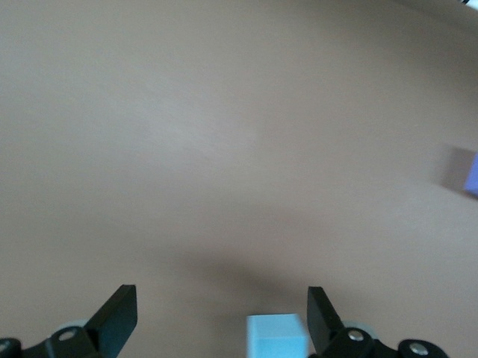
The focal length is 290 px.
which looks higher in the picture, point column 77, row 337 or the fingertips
The fingertips.
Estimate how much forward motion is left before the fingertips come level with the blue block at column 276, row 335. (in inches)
Approx. 6.5 inches.
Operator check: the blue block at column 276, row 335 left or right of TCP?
Right.
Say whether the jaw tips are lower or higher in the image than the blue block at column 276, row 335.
Higher.
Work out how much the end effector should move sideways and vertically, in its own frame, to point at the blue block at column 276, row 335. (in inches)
2.0 inches right / 5.3 inches down.
